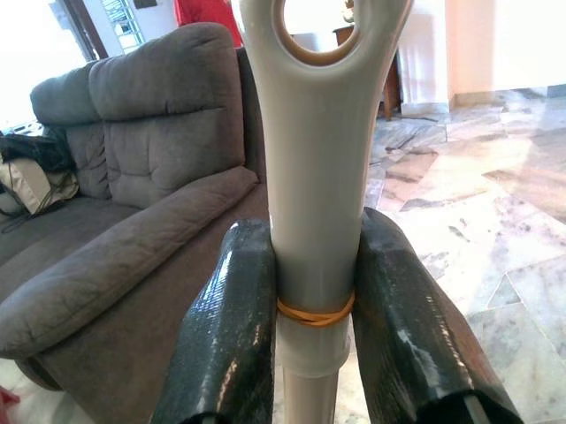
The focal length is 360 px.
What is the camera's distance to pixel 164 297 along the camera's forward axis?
82.5 centimetres

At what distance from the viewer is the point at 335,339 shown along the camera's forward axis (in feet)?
0.296

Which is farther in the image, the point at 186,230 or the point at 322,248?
the point at 186,230

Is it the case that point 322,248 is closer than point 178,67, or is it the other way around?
point 322,248

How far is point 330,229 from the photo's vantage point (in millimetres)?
73

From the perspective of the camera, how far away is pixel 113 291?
29.82 inches

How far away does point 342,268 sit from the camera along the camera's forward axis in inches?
3.05

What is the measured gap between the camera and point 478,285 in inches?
42.66

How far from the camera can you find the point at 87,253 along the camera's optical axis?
0.808 meters

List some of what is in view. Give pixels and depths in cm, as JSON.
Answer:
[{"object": "handle", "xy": [318, 149], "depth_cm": 6.4}]

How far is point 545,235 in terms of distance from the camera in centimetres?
118.2

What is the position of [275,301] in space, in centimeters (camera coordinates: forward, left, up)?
(6.9, 0.2, -1.7)

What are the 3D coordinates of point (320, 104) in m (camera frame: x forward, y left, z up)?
(0.060, -0.006, 0.018)

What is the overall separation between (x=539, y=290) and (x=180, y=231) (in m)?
0.989

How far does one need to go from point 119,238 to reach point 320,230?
844 millimetres

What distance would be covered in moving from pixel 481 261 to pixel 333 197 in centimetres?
127.1

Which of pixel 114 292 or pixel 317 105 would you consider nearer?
pixel 317 105

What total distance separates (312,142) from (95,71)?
1416mm
